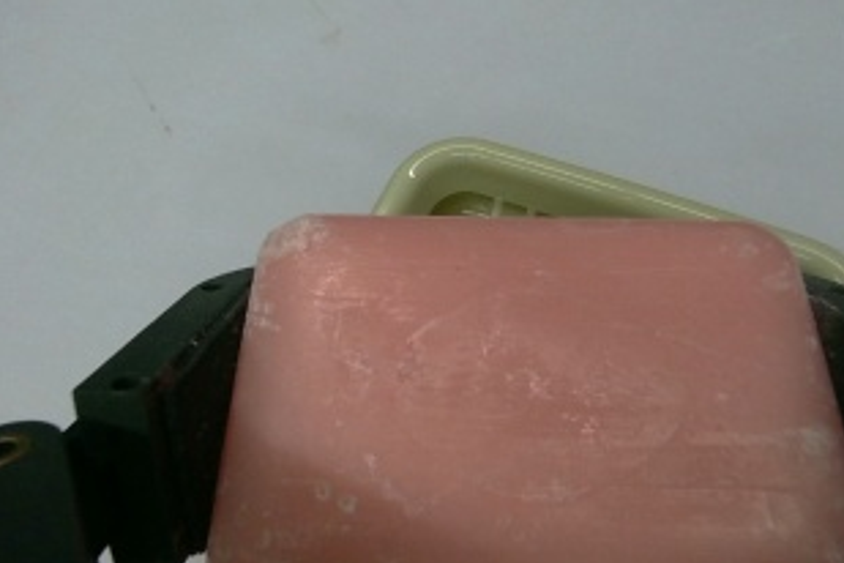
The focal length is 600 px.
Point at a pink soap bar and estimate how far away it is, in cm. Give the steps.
Position in the image: (536, 419)
Endpoints: (233, 411), (837, 411)
Apparent size = 837 - 233 = 604 px
Physical size: about 7.0 cm
Depth = focal length * physical size / apparent size = 600 * 7.0 / 604 = 7.0 cm
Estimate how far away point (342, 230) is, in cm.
7.7
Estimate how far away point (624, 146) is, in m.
0.19
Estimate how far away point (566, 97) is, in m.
0.20
